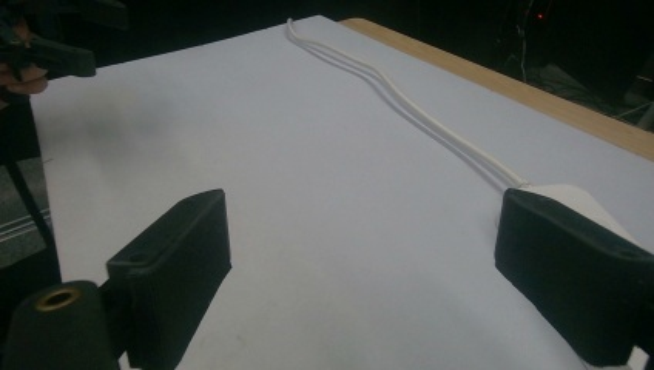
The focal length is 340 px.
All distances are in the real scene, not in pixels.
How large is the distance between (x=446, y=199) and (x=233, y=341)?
208 millimetres

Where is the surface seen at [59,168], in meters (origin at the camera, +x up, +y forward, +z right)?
(0.016, 0.332, -0.266)

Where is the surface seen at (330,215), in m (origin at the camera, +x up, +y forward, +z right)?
(-0.026, 0.289, 0.004)

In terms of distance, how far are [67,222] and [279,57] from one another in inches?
14.47

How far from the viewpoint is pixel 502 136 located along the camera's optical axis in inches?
14.52

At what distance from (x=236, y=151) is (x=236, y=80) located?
0.164m

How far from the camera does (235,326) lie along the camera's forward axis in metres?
0.218

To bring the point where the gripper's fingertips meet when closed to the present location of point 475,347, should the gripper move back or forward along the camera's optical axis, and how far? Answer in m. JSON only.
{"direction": "forward", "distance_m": 0.096}

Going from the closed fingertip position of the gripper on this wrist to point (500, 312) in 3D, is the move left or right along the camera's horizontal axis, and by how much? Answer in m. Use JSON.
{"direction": "right", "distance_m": 0.109}

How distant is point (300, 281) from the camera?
0.242 meters

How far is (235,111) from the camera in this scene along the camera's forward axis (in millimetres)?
411

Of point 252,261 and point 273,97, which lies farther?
point 273,97

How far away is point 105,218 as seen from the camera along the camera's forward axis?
0.286 metres

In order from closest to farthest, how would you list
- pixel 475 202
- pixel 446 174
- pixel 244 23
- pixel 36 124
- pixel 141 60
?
pixel 475 202
pixel 446 174
pixel 36 124
pixel 141 60
pixel 244 23

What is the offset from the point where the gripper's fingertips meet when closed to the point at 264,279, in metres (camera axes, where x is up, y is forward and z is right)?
(-0.063, 0.131, -0.054)

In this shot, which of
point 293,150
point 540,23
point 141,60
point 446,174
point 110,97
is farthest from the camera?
point 540,23

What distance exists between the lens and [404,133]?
0.375 metres

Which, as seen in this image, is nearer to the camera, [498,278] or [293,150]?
[498,278]

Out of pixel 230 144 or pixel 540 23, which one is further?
pixel 540 23

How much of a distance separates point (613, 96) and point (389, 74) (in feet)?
4.522

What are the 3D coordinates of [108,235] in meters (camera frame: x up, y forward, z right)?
(-0.041, 0.272, -0.178)

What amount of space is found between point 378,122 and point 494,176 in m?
0.138

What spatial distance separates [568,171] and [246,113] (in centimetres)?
35.3

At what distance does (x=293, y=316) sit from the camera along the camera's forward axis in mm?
223

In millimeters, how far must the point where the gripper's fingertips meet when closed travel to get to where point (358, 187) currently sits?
202

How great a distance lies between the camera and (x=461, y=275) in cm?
24.6

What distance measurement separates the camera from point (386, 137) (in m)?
0.369
